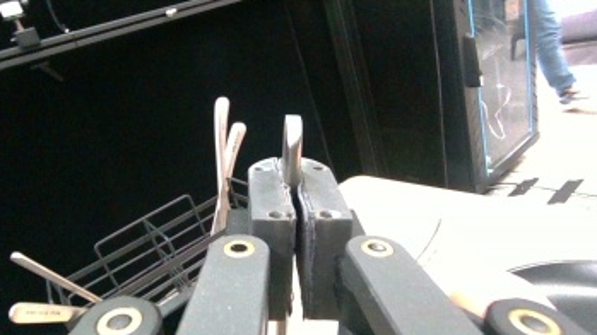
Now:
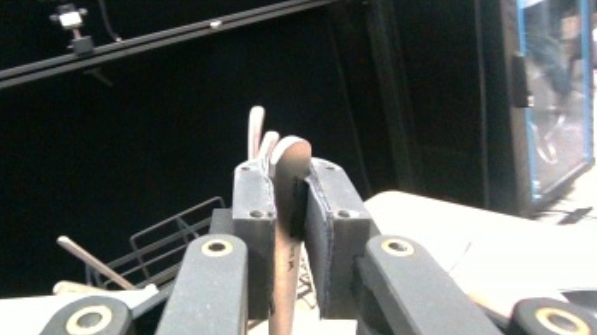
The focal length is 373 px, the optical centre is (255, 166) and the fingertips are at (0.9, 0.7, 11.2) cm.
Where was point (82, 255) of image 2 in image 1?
[40, 270]
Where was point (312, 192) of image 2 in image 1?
[298, 192]
